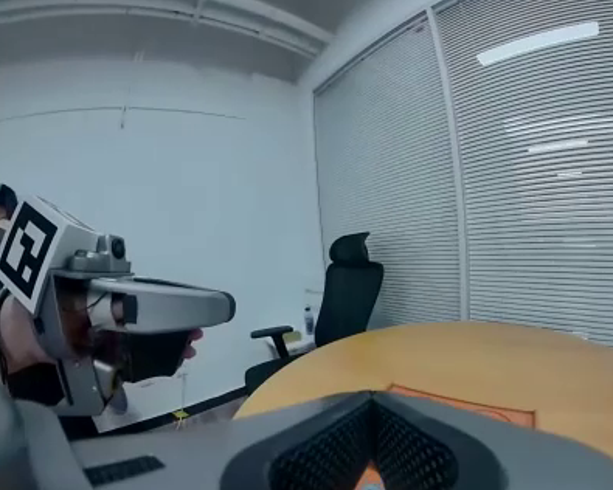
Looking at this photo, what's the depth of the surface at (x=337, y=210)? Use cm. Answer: 165.1 centimetres
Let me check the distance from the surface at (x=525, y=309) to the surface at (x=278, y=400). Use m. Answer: 0.938 metres
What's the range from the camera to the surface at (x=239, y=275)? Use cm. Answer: 177.3 centimetres
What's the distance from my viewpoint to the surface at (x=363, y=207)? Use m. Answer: 1.422 metres
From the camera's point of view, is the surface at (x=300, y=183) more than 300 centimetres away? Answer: no
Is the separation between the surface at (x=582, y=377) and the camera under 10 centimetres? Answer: no
